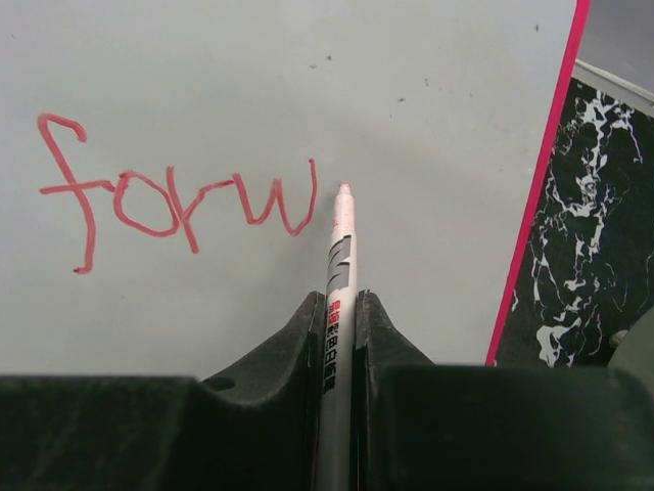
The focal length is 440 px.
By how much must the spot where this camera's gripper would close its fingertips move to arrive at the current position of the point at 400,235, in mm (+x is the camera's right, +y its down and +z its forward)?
(31, -24, 68)

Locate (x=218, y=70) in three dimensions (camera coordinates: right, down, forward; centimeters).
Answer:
(-3.8, -6.2, 16.1)

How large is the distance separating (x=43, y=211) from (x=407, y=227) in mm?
153

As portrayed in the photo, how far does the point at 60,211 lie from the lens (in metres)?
0.181

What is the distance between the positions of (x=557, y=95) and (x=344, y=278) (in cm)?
13.2

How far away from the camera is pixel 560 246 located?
1.331 feet

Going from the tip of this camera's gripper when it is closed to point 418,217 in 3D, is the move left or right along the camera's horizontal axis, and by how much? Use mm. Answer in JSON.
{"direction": "right", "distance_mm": 39}

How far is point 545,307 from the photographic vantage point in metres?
0.387

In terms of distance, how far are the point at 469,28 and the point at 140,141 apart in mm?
133

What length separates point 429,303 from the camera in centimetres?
24.6

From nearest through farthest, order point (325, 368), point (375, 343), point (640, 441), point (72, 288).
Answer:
1. point (640, 441)
2. point (375, 343)
3. point (325, 368)
4. point (72, 288)

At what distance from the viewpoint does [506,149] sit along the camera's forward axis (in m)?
0.201

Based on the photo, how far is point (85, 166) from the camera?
6.80 inches

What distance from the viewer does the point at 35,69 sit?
0.152m

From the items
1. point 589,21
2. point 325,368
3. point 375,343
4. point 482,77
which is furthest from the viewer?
point 589,21

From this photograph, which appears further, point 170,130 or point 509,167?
point 509,167

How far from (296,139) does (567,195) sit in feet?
1.140

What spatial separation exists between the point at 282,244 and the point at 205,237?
3.4 cm

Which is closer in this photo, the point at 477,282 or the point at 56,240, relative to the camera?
the point at 56,240

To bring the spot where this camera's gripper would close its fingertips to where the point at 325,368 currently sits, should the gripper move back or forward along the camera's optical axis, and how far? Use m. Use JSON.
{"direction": "back", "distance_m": 0.033}

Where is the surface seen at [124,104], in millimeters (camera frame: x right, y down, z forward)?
(-71, -50, 163)

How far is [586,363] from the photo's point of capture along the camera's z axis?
1.236ft

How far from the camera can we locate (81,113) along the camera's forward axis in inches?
6.38

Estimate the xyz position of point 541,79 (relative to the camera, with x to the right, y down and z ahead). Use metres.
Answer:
(0.093, -0.072, 0.184)

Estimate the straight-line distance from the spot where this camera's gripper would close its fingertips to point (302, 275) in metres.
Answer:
0.073

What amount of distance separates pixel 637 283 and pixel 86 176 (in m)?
0.458

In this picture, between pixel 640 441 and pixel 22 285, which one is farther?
pixel 22 285
